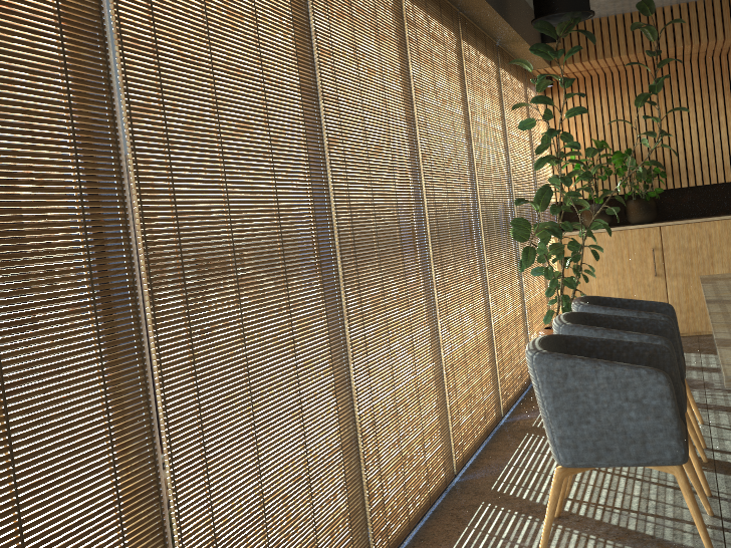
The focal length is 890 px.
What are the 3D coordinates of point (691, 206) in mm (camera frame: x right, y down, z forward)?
(3824, -795, 10266)

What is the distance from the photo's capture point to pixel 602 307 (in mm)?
5453

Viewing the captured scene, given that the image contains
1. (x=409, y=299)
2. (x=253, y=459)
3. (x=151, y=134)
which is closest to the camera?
(x=151, y=134)

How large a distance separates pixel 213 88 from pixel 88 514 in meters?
1.41

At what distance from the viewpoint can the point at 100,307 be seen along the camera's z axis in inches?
90.1

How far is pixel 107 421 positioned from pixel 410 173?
3.21 meters

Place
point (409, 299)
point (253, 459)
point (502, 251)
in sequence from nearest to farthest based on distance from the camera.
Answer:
point (253, 459) → point (409, 299) → point (502, 251)

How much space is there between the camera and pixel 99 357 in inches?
89.2

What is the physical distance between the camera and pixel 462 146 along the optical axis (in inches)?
259

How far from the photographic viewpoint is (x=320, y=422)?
351cm

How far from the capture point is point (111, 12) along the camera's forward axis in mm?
2456

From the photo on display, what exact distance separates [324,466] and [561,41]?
702 centimetres

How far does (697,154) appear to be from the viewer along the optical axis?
1001 centimetres

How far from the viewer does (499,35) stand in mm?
7505

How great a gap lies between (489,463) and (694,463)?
1417 millimetres

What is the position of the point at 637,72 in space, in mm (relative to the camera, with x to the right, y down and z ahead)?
(3156, -2340, 10165)

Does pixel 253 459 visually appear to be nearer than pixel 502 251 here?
Yes

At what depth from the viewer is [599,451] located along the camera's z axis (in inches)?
148

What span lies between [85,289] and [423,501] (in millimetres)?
2829

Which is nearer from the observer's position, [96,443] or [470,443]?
[96,443]

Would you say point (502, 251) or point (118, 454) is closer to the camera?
point (118, 454)

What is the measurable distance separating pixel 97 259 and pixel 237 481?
3.06 ft

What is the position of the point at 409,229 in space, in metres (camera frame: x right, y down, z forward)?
(0.26, -0.26, 5.18)
